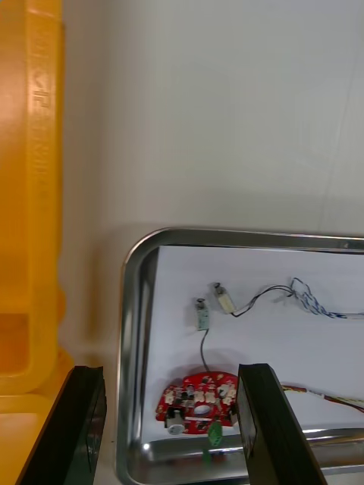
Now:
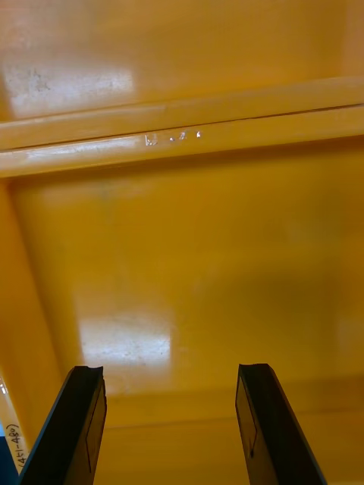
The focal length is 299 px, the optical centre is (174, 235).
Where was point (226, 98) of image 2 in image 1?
out of view
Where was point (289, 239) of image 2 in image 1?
out of view
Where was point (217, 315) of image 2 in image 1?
out of view
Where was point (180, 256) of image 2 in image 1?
out of view
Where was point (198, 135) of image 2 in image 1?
out of view
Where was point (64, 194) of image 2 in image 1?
out of view
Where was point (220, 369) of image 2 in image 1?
out of view
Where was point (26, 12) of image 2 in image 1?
out of view
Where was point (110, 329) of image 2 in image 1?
out of view
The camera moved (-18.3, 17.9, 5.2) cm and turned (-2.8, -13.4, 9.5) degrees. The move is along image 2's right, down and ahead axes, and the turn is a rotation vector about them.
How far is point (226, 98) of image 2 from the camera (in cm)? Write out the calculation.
In image 1: out of view, so can't triangulate
Depth by eye: about 16.1 cm
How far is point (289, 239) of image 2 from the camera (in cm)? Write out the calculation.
In image 1: out of view, so can't triangulate
Depth by eye: about 25.0 cm
